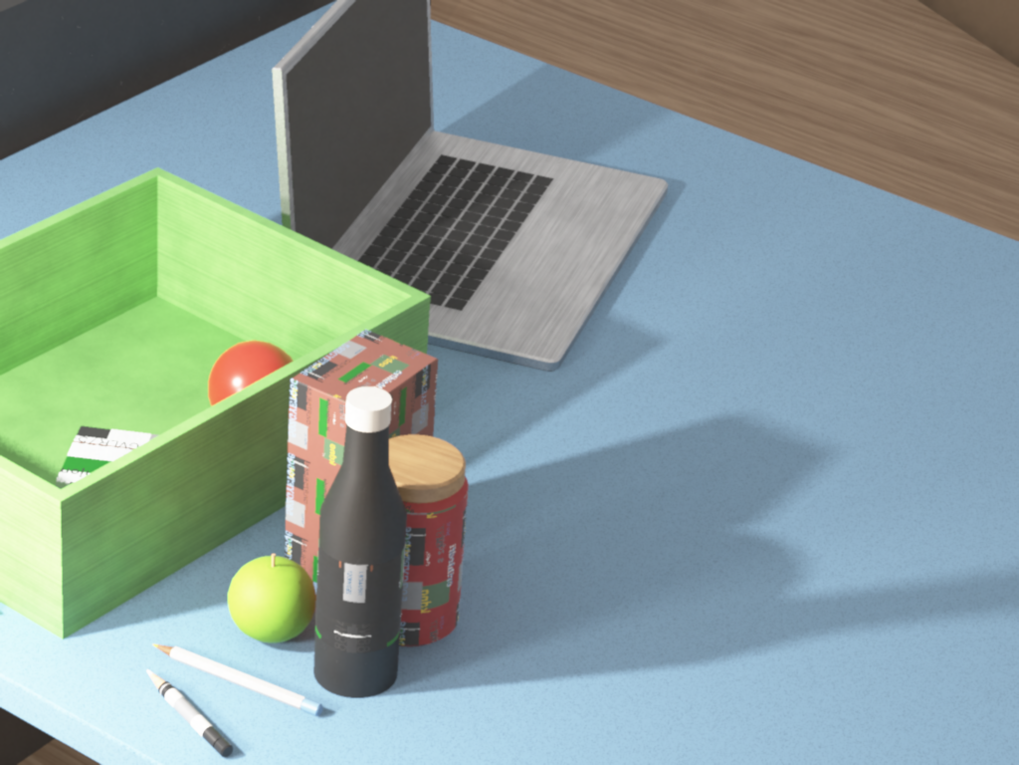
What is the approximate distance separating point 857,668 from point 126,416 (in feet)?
2.053

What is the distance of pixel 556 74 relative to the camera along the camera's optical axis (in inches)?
114.80

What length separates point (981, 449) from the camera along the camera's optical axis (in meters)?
2.374

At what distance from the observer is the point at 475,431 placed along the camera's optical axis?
7.695ft

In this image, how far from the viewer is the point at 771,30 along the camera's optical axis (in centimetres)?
482.8

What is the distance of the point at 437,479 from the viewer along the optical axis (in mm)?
2030

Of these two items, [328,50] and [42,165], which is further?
[42,165]

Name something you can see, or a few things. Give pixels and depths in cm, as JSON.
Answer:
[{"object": "pencil", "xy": [242, 679], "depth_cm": 204.0}, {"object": "laptop", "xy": [445, 194], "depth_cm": 265.7}]

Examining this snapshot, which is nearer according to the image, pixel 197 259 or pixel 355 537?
pixel 355 537

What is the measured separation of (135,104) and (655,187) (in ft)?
1.685

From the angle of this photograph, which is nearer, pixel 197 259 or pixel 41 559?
pixel 41 559

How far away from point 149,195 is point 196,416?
14.46 inches

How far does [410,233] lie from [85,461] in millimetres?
485

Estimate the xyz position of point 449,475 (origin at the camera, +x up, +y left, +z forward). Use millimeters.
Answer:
(-65, 42, 2035)

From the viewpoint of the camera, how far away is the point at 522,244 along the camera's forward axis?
258.9cm

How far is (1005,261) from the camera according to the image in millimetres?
2648

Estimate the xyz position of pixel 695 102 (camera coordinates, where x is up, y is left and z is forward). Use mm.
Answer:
(443, -293, 4580)

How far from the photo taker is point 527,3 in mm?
4853
